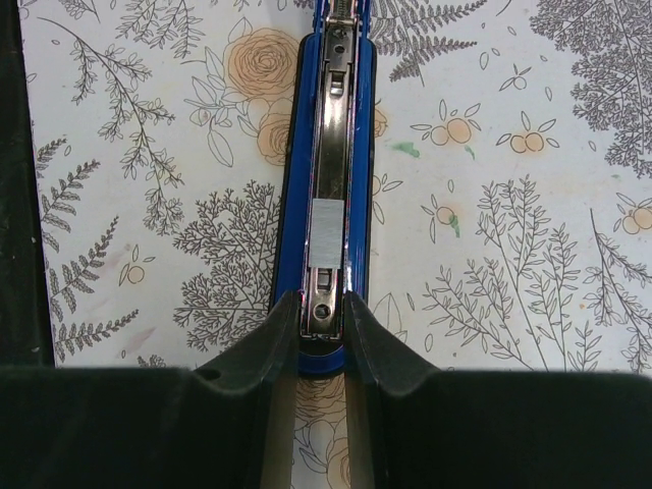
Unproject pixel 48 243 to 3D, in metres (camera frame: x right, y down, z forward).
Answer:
(-0.122, -0.002, 0.174)

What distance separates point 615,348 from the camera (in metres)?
0.172

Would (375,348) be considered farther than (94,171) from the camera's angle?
No

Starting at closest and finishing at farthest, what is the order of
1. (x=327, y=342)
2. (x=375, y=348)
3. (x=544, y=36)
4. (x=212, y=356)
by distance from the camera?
(x=375, y=348)
(x=327, y=342)
(x=212, y=356)
(x=544, y=36)

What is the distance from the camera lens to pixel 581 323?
17.4 cm

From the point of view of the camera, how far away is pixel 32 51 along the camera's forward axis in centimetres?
19.2

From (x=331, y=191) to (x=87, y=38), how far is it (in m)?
0.150

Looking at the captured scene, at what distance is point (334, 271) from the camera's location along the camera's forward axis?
0.148 m

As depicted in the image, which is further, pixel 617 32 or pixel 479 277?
pixel 617 32

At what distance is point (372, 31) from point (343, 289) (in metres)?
0.135

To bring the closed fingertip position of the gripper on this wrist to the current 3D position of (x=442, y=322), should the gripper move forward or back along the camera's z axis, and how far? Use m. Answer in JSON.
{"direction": "forward", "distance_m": 0.023}

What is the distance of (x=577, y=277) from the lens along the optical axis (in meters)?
0.178

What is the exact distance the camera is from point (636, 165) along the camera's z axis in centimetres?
18.9

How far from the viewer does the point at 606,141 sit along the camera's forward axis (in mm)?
191

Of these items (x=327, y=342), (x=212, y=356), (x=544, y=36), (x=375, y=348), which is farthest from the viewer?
(x=544, y=36)

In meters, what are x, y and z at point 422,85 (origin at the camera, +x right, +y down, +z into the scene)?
(0.047, -0.080, 0.194)

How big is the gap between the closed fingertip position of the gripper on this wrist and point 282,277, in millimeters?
21

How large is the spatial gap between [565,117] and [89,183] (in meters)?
0.227

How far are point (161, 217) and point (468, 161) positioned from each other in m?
0.143

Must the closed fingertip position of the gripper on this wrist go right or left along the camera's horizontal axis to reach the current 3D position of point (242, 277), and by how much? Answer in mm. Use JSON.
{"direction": "left", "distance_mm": 35}

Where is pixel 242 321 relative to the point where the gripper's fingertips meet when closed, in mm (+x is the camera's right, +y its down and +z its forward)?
(-34, 12, 21)

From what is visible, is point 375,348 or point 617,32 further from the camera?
point 617,32

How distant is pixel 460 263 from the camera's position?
6.99 inches

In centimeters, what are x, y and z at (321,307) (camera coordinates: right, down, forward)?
(-0.2, 2.1, 14.5)

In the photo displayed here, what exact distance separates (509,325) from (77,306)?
0.610 ft

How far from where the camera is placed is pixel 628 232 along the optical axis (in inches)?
7.18

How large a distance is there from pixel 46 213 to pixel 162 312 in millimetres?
70
